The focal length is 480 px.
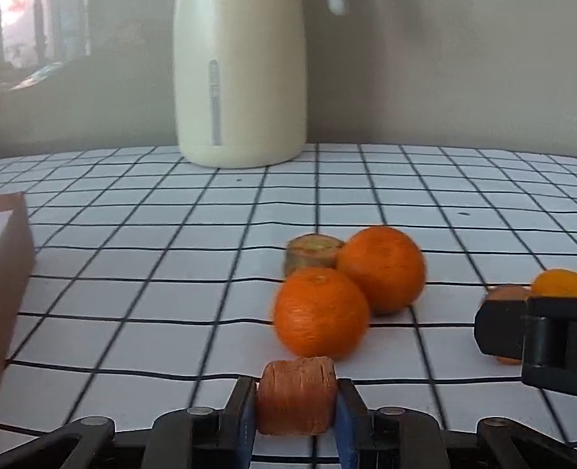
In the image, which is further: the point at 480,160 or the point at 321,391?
the point at 480,160

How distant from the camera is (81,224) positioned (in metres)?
0.339

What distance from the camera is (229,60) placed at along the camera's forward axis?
0.411 meters

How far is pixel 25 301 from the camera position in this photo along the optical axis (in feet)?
0.787

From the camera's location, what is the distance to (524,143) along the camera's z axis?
0.555 meters

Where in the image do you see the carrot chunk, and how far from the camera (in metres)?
(296, 395), 0.132 metres

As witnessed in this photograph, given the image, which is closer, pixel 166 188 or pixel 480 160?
pixel 166 188

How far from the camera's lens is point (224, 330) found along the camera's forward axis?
21.7 centimetres

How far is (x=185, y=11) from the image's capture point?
0.412 meters

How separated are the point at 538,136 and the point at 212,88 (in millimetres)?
410

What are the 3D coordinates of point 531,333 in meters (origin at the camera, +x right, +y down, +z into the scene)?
(0.053, 0.021, 0.094)

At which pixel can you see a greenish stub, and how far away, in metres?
(312, 251), 0.240 metres

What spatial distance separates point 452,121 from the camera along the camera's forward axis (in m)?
0.554

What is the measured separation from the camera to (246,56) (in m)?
0.412

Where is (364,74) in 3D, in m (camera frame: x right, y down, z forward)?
(0.089, -0.191, 0.542)

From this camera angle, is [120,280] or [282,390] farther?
[120,280]

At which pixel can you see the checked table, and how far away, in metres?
(552,217), 0.343 metres

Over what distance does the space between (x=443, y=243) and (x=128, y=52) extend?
0.451 m

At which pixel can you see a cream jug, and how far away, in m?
[241,51], 0.410 m

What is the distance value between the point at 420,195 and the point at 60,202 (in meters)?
0.309

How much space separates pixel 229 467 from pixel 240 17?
0.395 meters
